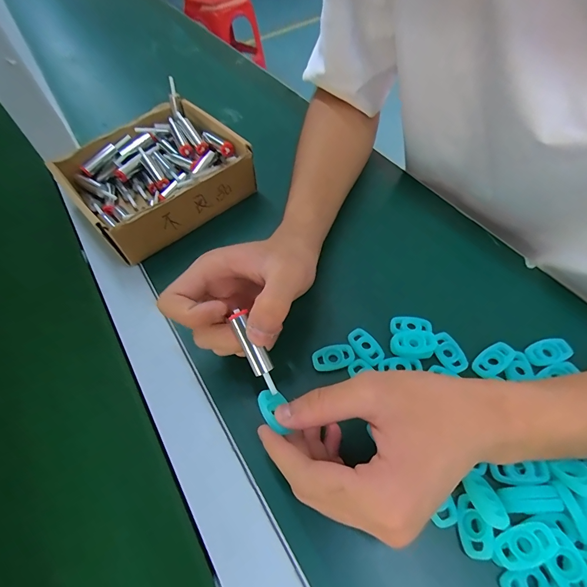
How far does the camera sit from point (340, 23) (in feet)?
0.969

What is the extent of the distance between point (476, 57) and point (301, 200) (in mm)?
163

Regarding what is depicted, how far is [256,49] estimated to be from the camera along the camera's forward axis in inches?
86.37

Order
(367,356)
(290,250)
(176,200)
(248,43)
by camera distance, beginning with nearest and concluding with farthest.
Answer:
(290,250), (367,356), (176,200), (248,43)

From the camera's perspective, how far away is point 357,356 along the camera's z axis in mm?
271

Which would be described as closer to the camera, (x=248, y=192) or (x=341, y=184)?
(x=341, y=184)

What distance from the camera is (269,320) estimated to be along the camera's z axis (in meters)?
0.215

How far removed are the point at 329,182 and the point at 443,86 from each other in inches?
4.59

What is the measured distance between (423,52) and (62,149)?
861mm

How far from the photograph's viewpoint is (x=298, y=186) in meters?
0.318

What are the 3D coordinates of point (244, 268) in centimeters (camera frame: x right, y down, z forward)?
(-3.4, -1.7, 24.0)

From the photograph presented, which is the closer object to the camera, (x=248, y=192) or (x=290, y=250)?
(x=290, y=250)

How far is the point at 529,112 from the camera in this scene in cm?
22.9

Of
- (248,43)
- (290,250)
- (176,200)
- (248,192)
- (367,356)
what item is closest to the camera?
(290,250)

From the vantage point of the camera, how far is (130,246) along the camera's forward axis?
1.053 ft

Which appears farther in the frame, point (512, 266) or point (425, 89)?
point (512, 266)

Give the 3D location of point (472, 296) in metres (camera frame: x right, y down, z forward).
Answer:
(0.182, 0.003, 0.356)

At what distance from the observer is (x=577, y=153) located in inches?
8.76

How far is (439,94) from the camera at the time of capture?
28.7 centimetres

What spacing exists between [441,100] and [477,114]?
32 millimetres

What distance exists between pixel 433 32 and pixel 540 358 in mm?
255

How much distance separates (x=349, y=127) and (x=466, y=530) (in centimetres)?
34.4

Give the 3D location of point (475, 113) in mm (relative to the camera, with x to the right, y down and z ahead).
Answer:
(143, -141, 275)
